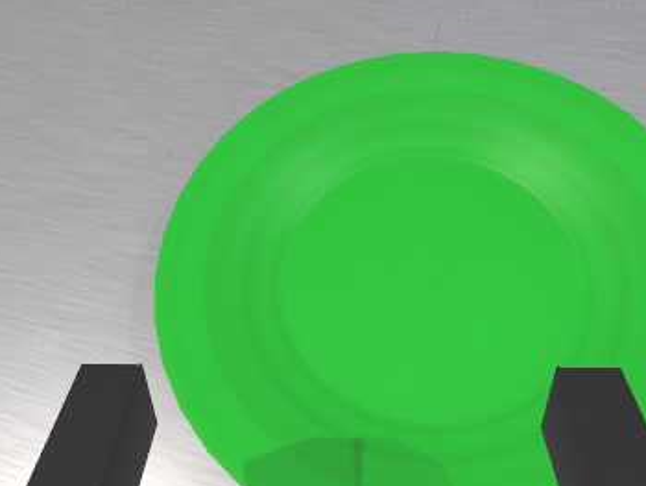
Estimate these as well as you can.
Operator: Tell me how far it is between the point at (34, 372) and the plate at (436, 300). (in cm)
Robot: About 13.8 centimetres.
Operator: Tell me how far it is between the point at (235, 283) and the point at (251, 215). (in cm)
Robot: About 2.7 centimetres.
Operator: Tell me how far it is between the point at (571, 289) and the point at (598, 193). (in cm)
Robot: About 3.6 centimetres.
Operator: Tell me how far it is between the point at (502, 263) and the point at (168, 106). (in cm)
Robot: About 15.7 centimetres.
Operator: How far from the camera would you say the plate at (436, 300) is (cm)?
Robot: About 21.0 centimetres.
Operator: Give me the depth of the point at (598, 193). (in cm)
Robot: About 21.5 centimetres.
